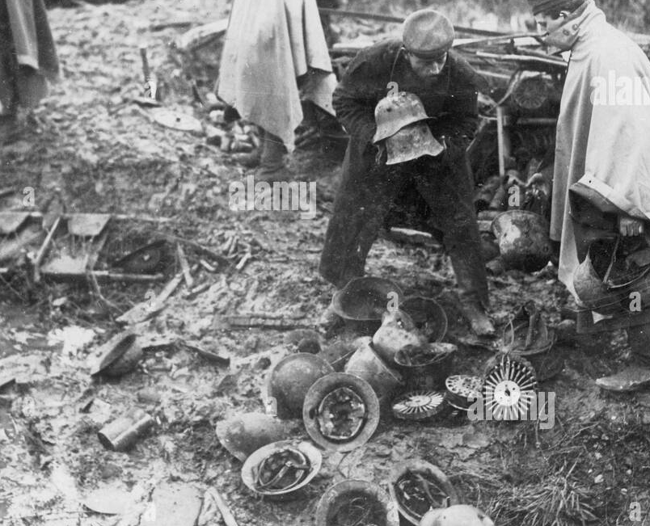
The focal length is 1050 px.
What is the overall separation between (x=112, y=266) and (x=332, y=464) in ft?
5.96

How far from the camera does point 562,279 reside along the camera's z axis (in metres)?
5.64

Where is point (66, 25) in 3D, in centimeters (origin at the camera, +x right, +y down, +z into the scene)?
(-183, -168, 730)

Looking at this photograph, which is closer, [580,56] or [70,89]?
[580,56]

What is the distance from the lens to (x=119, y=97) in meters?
6.95

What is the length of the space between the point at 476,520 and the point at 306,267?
175 cm

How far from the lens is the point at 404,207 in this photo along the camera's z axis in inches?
232

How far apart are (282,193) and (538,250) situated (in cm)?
160

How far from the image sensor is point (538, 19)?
551 centimetres

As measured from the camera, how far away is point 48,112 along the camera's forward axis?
6.91 m

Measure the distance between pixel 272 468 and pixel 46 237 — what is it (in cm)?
203

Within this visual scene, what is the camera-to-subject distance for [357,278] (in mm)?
5912

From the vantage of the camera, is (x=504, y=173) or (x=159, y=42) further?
(x=159, y=42)

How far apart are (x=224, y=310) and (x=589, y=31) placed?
2514 mm

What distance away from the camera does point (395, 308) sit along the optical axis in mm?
5726

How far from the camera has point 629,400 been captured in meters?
5.54

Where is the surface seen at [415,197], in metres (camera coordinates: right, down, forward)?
(0.50, -0.37, 5.86)

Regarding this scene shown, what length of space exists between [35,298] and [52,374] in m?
0.54

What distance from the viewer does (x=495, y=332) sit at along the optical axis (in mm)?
5816

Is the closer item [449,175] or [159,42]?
[449,175]

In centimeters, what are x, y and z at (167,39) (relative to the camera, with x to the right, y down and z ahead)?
(-110, -156, 724)
